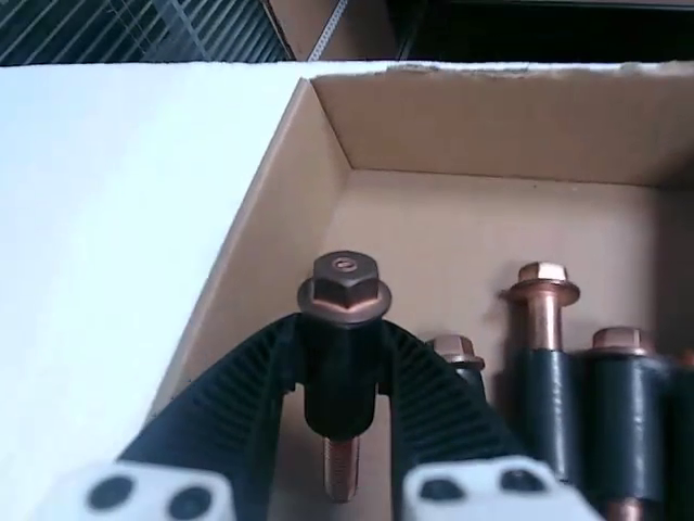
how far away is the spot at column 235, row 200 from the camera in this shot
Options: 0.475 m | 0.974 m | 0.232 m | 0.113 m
0.232 m
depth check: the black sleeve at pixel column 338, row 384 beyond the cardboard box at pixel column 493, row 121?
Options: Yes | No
No
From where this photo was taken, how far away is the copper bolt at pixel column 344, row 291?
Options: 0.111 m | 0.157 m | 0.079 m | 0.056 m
0.111 m
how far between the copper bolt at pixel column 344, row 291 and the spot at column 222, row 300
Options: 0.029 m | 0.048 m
0.048 m
